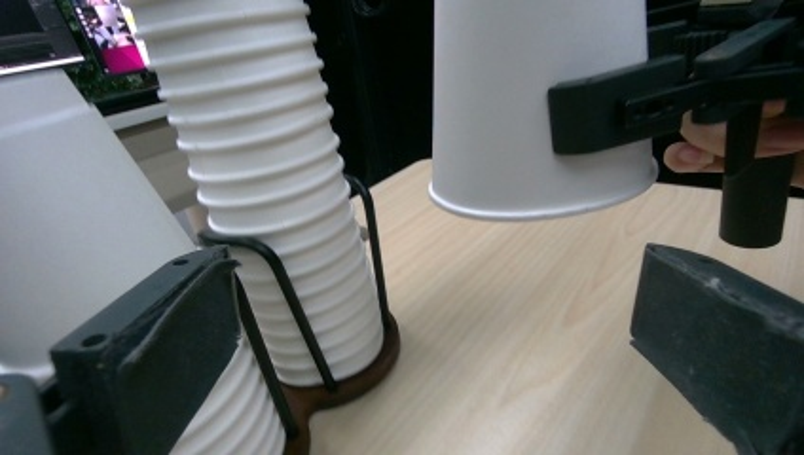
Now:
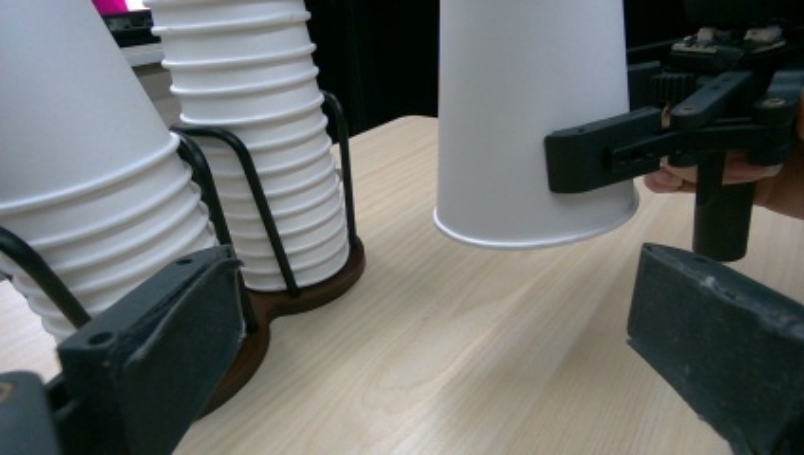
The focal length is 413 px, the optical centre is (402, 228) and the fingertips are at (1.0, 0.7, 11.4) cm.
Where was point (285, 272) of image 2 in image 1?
[321, 366]
